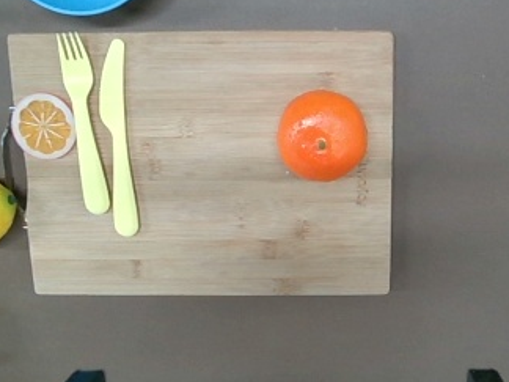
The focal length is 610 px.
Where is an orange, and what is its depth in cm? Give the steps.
Pixel: (324, 129)
Endpoints: (277, 135), (366, 135)
Size in pixels = 366 − 277 = 89 px
Actual size ≈ 7.1 cm
Distance from the camera = focal length × actual size ÷ size in pixels = 610 × 7.1 ÷ 89 = 48.7 cm
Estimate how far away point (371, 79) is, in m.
0.52
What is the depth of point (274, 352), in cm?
58.4
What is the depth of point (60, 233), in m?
0.55
